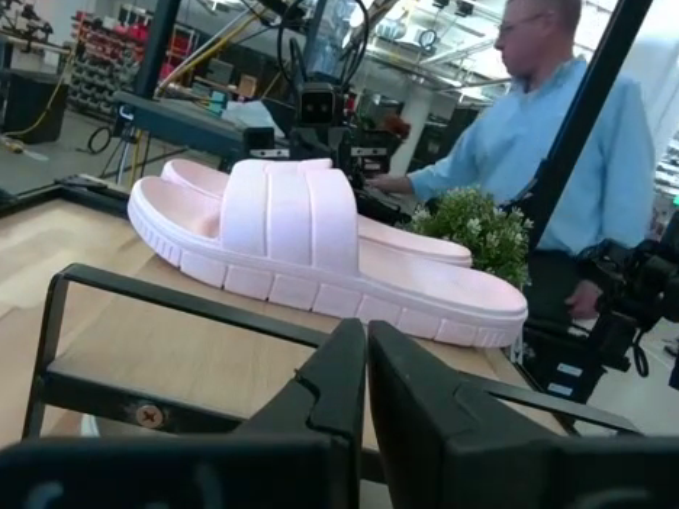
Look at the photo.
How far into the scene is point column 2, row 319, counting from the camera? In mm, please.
333
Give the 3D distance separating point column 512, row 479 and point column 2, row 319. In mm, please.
393
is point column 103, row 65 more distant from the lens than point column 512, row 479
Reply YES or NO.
YES.
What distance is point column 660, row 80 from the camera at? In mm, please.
3405
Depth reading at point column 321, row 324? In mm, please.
304
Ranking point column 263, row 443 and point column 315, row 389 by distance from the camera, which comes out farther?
point column 315, row 389
